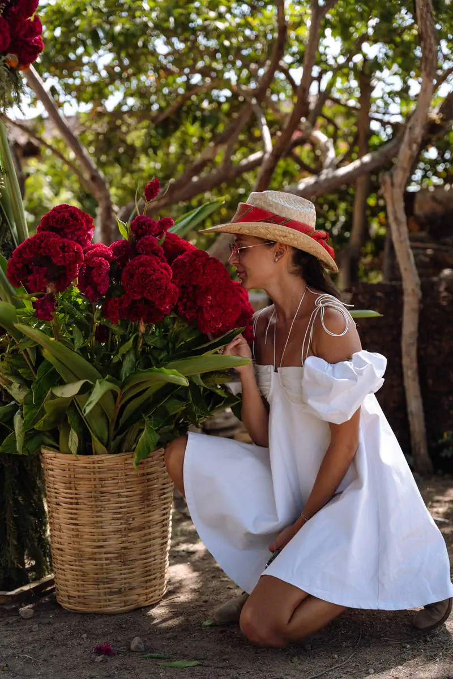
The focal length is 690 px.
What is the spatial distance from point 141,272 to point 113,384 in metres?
0.37

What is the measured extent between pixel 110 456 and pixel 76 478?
0.48 ft

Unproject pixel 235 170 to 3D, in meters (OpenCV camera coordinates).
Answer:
(0.07, -1.40, 5.70)

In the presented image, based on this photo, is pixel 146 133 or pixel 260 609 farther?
pixel 146 133

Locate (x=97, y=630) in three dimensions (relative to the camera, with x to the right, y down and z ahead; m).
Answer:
(-0.43, 0.98, 2.32)

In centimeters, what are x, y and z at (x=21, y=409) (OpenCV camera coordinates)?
(-73, 25, 244)

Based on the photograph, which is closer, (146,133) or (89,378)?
(89,378)

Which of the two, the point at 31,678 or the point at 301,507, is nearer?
the point at 31,678

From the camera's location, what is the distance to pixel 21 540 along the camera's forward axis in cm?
271

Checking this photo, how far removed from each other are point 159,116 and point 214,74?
1.99 ft

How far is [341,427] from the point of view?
7.32ft

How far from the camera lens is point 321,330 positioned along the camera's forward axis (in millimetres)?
2320

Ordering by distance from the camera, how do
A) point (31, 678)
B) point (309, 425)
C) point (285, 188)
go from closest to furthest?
point (31, 678) → point (309, 425) → point (285, 188)

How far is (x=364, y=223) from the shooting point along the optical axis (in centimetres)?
613

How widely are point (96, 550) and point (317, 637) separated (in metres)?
0.80

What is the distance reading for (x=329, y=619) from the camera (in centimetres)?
215

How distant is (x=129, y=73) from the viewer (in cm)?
571

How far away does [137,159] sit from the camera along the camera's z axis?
6707 millimetres

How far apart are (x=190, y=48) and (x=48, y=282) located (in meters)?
3.75

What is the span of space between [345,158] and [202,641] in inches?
197

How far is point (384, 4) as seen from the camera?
4.18 m

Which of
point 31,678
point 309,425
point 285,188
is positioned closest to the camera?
point 31,678

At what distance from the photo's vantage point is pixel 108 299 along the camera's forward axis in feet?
7.13
